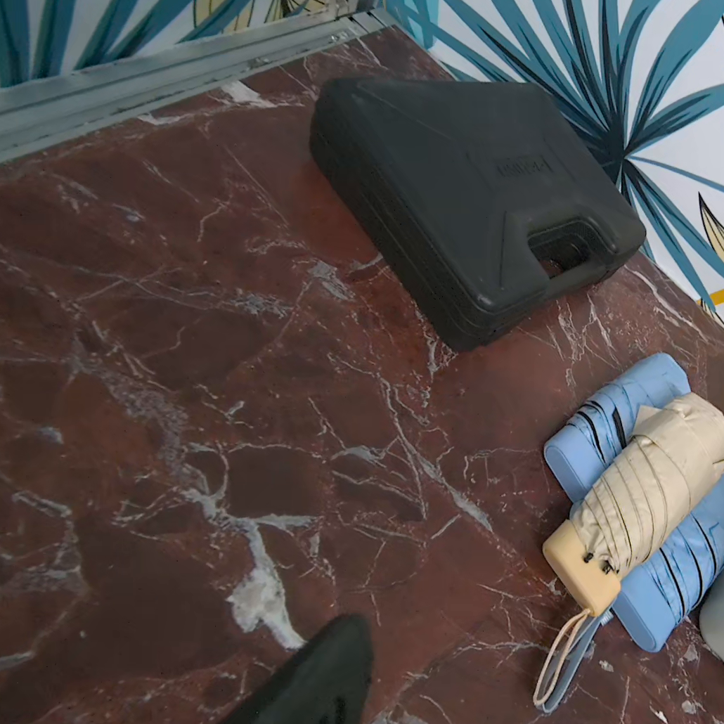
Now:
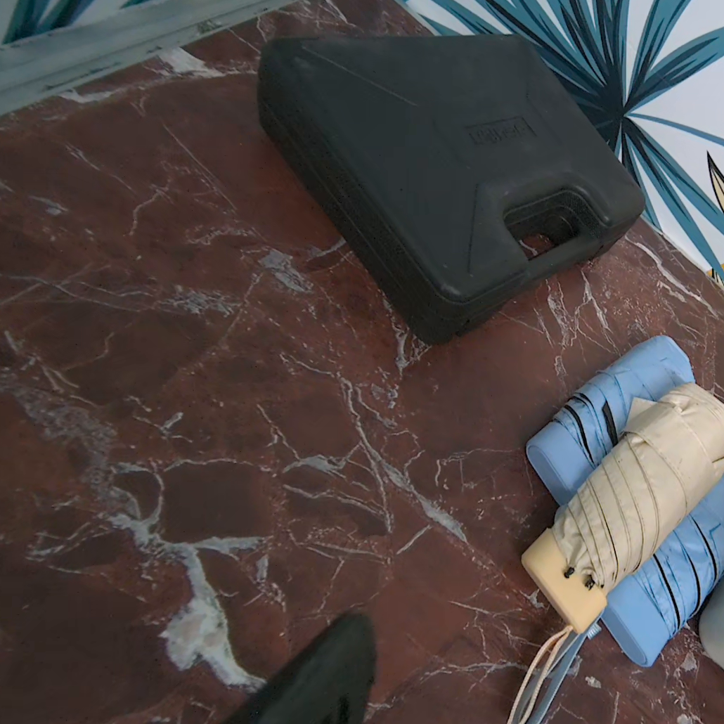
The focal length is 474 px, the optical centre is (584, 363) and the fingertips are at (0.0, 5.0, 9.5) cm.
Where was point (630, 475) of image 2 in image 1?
[640, 472]
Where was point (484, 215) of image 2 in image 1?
[512, 237]
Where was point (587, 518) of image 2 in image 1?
[604, 509]
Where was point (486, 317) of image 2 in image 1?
[507, 330]
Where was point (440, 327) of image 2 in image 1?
[470, 335]
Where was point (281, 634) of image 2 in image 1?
[331, 605]
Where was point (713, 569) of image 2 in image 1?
[713, 563]
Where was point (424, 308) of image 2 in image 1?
[458, 317]
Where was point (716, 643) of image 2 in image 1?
[717, 634]
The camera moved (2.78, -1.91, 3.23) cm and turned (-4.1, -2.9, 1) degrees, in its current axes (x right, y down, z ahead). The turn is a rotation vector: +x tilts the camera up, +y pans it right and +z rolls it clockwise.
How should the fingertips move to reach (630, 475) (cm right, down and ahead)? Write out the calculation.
In image 1: (640, 472)
Lens distortion: small
Without the rotation = (640, 472) rotated by (4.1, 2.9, -1) degrees = (665, 436)
Shift in y = 436 - 475 = -39 px
Pixels from centre = 436 - 363 = 73 px
Depth = (focal length × move down - pixels from centre × move ahead) / shift = (474 × (-1.91) - 73 × 3.23) / (-39) = (-905.34 - 235.79) / (-39) = -1141.13 / (-39) = 29.3 cm
Right of the camera ≈ 2.8 cm
Down from the camera ≈ 6.5 cm
Offset = (right, down, depth) - fingertips = (2.8, 6.5, 29.3) - (0.0, 5.0, 9.5) = (2.8, 1.5, 19.8) cm
If I closed now, would that point be between the fingertips? no
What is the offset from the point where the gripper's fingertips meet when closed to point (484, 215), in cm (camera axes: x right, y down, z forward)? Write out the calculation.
In image 1: (512, 237)
Lens distortion: small
Without the rotation = (512, 237) rotated by (4.1, 2.9, -1) degrees = (533, 202)
Shift in x = 533 - 484 = 49 px
Pixels from centre = 533 - 584 = -51 px
Depth = (focal length × move right - pixels from centre × move ahead) / shift = (474 × 2.78 - (-51) × 3.23) / 49 = (1317.72 - (-164.73)) / 49 = 1482.45 / 49 = 30.3 cm
Right of the camera ≈ -6.4 cm
Down from the camera ≈ -8.8 cm
Offset = (right, down, depth) - fingertips = (-6.4, -8.8, 30.3) - (0.0, 5.0, 9.5) = (-6.4, -13.8, 20.8) cm
If I closed now, would that point be between the fingertips? no
